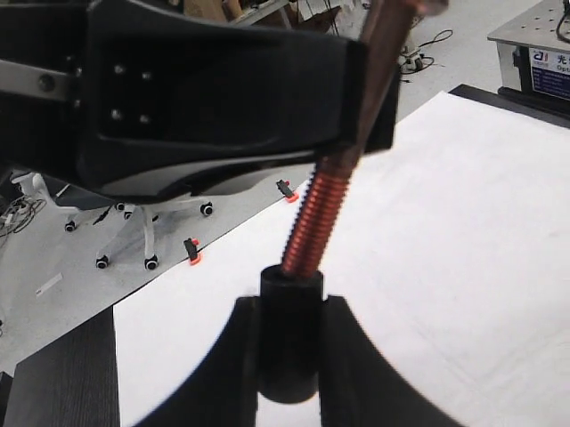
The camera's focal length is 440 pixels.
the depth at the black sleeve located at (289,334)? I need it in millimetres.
107 mm

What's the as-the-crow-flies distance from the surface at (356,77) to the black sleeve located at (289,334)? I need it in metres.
0.063 m

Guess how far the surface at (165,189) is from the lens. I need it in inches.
4.6 in

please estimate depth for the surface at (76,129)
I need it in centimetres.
10.6 cm

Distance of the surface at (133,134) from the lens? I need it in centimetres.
10.0 cm

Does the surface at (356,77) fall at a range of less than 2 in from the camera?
no

